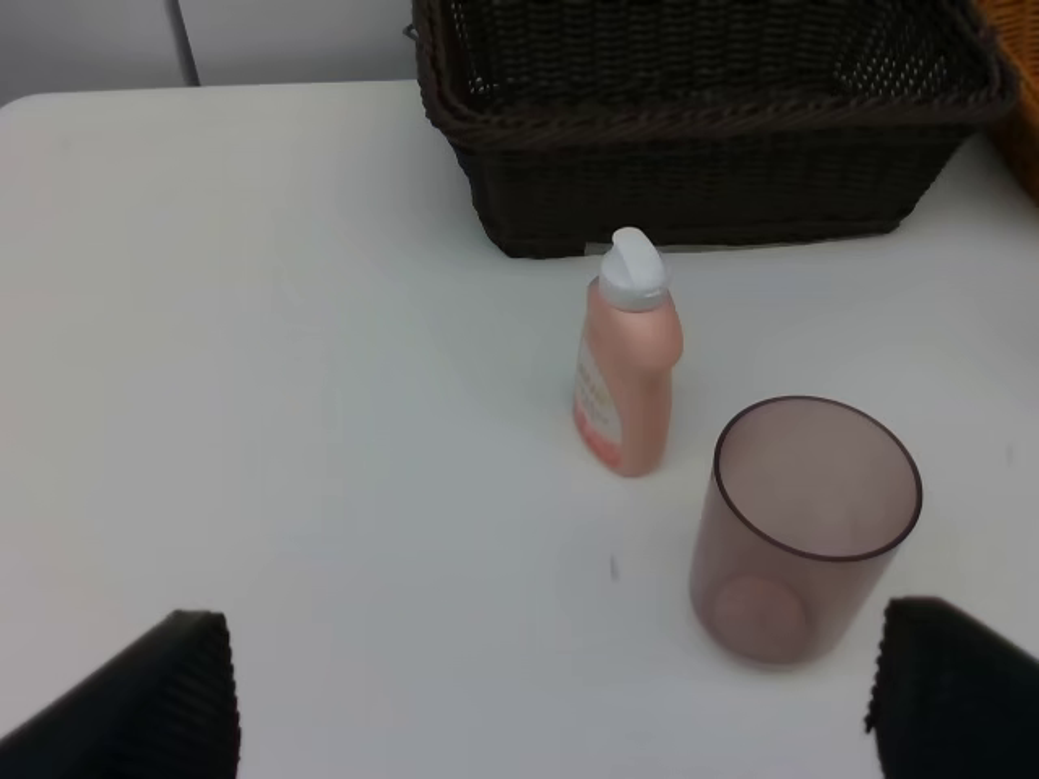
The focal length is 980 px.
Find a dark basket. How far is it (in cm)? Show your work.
Position in the image: (697, 164)
Endpoints: (440, 129), (974, 129)
Size in the image = 974 - 440 = 534 px
True size ~ 25.9 cm
Distance from the camera = focal length * true size / size in the image = 980 * 25.9 / 534 = 47.5 cm
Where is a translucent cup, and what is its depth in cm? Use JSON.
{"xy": [804, 528], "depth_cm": 40.5}
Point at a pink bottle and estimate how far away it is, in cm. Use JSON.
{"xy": [629, 375], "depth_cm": 41.5}
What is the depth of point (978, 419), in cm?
48.7
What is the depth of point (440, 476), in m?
0.46
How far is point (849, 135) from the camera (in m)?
0.49
